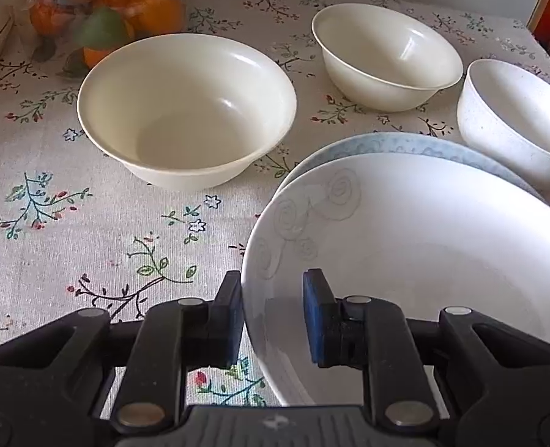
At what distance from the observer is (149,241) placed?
0.722 ft

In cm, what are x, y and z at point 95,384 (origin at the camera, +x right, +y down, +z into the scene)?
(-3.4, 3.2, 7.9)

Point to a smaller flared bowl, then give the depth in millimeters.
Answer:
[385, 57], 344 millimeters

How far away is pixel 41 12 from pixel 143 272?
18.8cm

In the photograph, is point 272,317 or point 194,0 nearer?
point 272,317

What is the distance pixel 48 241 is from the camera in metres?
0.210

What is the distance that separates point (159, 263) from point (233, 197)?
0.056m

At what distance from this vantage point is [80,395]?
2.81 inches

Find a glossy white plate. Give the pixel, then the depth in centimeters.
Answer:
[431, 249], 20.5 centimeters

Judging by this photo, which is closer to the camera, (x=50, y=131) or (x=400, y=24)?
(x=50, y=131)

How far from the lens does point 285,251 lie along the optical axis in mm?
173

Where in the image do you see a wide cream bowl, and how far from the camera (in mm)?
(186, 109), 279 mm

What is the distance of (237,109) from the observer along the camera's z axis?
27.1 centimetres

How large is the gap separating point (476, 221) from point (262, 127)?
12.7cm

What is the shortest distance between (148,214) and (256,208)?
57 mm

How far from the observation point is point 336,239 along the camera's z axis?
0.191 m

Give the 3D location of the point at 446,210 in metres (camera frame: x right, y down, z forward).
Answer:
(0.081, -0.005, 0.205)

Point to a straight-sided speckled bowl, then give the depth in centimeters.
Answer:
(523, 121), 32.9 centimeters

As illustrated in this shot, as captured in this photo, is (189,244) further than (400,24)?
No

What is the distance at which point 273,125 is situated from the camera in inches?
9.52

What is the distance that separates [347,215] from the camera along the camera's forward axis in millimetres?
194
